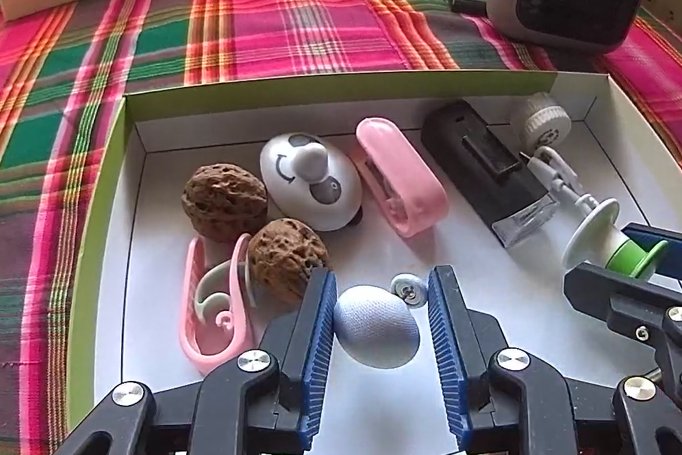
If you ran a tape measure from the lens to each object, which of the pink clip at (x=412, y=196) or the white round toy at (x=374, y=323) would give the larger reading? Answer: the pink clip
Assuming identical actual sizes, which would cover more pixels: the pink clip or the white round toy? Answer: the white round toy
